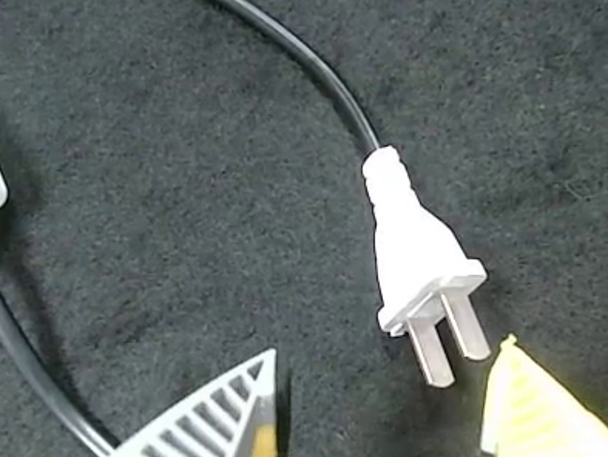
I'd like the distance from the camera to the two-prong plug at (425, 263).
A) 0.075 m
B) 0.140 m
B

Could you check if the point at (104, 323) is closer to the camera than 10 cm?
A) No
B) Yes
A

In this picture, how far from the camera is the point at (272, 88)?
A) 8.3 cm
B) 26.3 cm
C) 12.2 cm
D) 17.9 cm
D

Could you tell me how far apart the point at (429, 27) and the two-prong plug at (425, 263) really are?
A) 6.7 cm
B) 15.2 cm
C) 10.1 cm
A

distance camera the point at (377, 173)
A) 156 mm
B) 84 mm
A

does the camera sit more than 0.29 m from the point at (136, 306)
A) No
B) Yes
A

